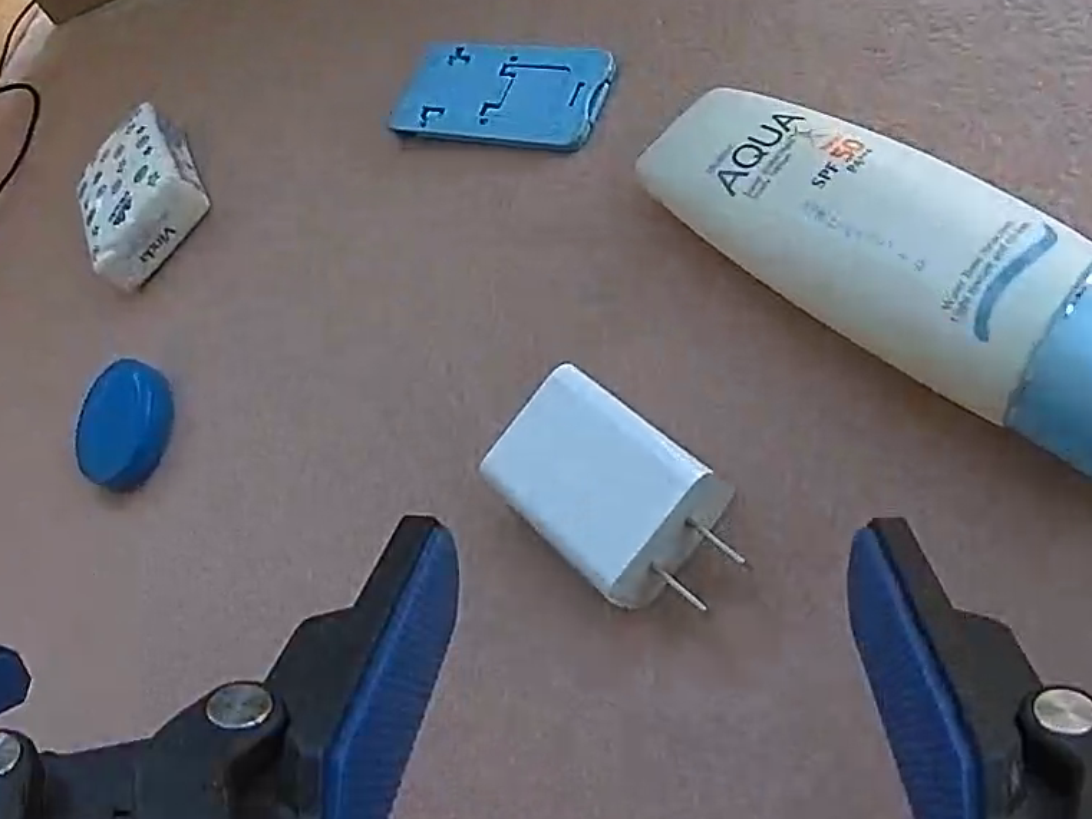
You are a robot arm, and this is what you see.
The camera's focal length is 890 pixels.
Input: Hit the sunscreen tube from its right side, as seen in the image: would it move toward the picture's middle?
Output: Yes
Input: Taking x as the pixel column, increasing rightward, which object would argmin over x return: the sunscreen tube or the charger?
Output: The charger
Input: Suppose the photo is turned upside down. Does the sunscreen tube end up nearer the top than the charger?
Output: No
